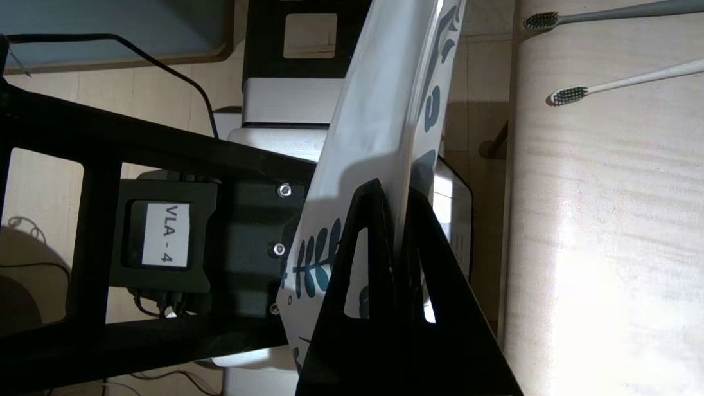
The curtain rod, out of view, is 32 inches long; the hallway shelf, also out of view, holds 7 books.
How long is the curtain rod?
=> The curtain rod is 32 inches long.
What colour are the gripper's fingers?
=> Black
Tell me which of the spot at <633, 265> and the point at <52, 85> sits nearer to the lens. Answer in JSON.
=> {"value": "spot at <633, 265>"}
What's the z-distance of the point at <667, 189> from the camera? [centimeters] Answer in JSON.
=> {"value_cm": 31.8}
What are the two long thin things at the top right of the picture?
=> They are toothbrushes.
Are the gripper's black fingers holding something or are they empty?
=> They are holding a white item with a dark leaf pattern.
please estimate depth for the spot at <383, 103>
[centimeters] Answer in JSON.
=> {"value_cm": 13.8}
